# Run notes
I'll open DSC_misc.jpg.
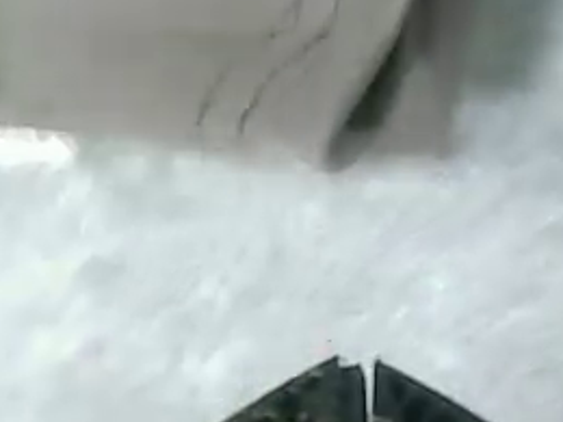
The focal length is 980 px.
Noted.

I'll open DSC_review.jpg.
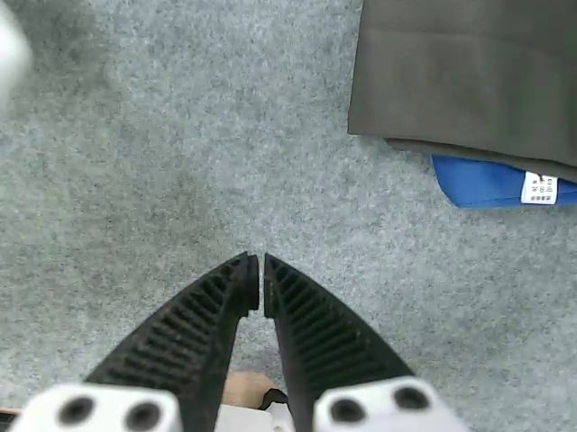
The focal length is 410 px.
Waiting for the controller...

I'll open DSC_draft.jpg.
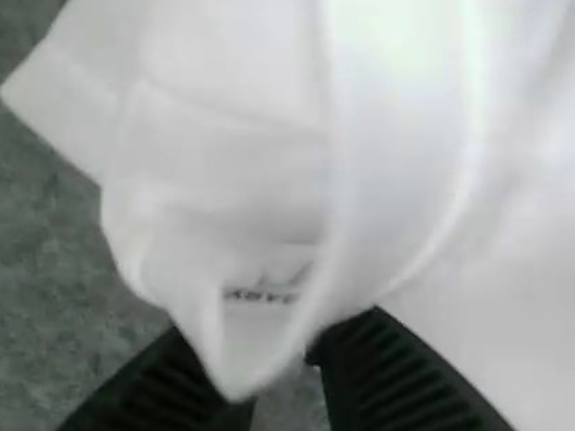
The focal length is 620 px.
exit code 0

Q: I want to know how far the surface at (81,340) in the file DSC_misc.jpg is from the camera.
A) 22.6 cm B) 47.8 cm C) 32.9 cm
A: A
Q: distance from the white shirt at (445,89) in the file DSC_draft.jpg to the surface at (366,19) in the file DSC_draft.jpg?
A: 1.8 cm.
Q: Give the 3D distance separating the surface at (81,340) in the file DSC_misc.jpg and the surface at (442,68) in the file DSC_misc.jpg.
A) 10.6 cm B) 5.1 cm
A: A
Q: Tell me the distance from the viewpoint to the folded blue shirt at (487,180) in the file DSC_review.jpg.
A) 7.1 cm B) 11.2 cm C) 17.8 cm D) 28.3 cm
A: C
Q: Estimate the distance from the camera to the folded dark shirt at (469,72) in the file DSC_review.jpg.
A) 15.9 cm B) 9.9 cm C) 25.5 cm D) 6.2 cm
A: A
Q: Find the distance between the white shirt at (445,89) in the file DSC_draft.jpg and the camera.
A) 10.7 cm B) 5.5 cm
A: A
